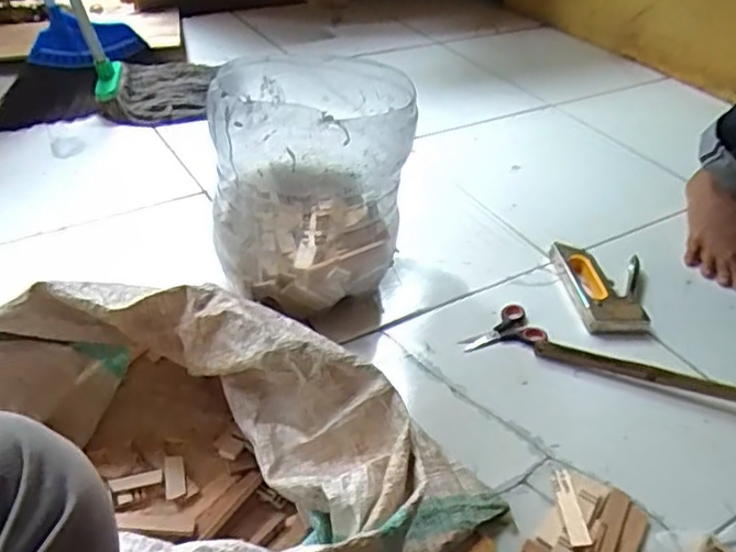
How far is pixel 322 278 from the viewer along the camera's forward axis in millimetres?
812

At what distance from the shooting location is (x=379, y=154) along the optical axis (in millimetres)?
710

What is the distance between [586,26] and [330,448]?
4.840 ft

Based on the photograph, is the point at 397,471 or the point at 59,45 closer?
the point at 397,471

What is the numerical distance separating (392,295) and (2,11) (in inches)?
55.97

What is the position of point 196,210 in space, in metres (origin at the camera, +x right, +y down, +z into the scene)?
(-0.279, -0.106, 1.066)

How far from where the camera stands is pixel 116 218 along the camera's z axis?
995 mm

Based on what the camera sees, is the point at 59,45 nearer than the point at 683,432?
No

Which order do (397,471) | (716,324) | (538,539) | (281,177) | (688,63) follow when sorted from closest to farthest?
1. (397,471)
2. (538,539)
3. (281,177)
4. (716,324)
5. (688,63)

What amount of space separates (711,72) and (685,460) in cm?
113.1

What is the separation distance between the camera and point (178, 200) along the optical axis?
41.55 inches

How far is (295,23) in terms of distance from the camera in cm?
157.7

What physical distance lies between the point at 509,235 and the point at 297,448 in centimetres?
58.7

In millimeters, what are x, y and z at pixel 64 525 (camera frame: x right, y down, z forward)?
(-165, 136, 356)

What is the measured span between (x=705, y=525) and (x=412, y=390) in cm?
32.5

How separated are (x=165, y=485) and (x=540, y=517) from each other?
0.373 meters

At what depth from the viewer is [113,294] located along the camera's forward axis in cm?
62.0

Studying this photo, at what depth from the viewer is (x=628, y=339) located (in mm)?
882

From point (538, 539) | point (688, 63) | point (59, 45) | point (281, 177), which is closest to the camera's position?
point (538, 539)

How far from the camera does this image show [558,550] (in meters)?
0.646

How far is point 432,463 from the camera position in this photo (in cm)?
69.0

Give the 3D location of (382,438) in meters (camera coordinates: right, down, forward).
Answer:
(0.012, 0.141, 0.587)

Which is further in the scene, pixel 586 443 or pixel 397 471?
pixel 586 443
